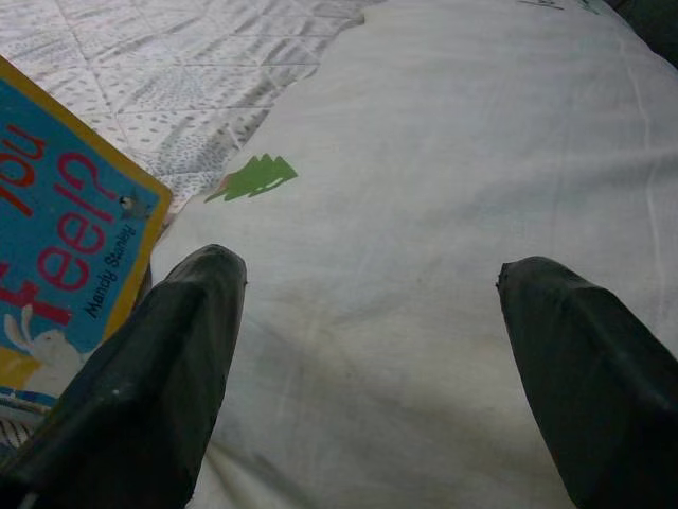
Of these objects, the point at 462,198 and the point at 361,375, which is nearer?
the point at 361,375

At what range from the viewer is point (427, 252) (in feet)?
0.51

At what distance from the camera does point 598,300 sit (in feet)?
0.24

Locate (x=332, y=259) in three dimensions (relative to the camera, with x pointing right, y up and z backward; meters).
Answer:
(-0.003, -0.003, -0.163)

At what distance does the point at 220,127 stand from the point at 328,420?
14.56 inches

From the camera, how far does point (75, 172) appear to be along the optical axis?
10.06 inches

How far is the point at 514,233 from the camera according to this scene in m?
0.16

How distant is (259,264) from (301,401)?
0.05 m

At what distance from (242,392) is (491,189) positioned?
126 millimetres

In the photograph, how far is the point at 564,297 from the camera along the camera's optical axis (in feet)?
0.25

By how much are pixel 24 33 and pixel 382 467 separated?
0.62m

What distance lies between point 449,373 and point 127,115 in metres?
0.42

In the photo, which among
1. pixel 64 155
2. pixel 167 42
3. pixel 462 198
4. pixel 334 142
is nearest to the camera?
pixel 462 198

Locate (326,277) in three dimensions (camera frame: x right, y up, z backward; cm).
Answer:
(-0.5, -1.0, -16.0)

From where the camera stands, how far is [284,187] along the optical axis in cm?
19.8

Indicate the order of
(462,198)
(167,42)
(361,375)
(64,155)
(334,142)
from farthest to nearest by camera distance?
(167,42), (64,155), (334,142), (462,198), (361,375)

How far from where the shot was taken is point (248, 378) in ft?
0.54

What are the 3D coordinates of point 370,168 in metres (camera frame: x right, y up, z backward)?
(0.014, 0.037, -0.190)

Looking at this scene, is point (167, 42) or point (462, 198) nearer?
point (462, 198)

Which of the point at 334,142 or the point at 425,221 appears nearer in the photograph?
the point at 425,221

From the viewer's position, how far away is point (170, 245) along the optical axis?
20.4cm

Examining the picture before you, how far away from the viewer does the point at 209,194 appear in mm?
220

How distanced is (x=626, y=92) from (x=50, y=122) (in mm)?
315
